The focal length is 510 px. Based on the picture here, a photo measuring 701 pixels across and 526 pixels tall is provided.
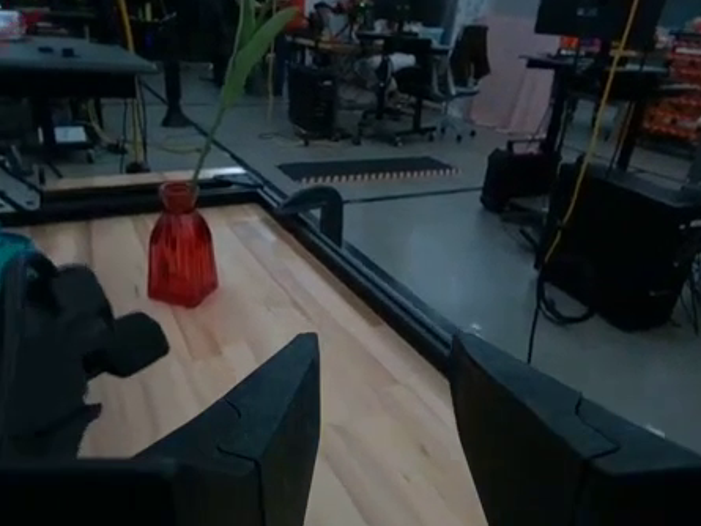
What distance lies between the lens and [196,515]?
0.04 meters

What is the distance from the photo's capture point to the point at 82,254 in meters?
0.56

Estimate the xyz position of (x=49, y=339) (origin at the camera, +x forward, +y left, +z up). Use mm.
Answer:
(182, 109, -28)

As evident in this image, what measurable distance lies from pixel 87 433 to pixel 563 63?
115.61 inches

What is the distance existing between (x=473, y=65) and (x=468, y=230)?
2606 mm

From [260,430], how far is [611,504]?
40mm

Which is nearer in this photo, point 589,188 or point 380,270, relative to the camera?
point 589,188

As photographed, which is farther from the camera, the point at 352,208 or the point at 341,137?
the point at 341,137

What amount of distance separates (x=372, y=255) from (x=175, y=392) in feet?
7.27

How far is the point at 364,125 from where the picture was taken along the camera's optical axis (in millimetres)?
4849

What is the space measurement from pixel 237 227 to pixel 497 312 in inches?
67.51

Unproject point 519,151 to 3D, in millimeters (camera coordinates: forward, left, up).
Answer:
(3216, -1052, 694)

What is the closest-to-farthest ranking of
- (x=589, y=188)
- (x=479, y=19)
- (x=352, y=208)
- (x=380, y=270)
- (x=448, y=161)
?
(x=589, y=188)
(x=380, y=270)
(x=352, y=208)
(x=448, y=161)
(x=479, y=19)

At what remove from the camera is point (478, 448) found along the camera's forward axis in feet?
0.29

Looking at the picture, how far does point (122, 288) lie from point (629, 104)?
290.5 centimetres

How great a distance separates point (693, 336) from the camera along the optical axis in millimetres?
2154

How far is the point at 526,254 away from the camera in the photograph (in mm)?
2749

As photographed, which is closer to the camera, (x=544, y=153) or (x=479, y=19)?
(x=544, y=153)

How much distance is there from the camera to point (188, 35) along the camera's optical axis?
16.448 ft

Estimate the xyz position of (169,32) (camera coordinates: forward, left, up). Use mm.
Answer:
(4834, 1730, 2201)

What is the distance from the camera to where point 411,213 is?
10.367 feet

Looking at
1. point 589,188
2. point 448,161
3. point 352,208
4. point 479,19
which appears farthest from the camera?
point 479,19

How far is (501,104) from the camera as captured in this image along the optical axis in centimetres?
524.2
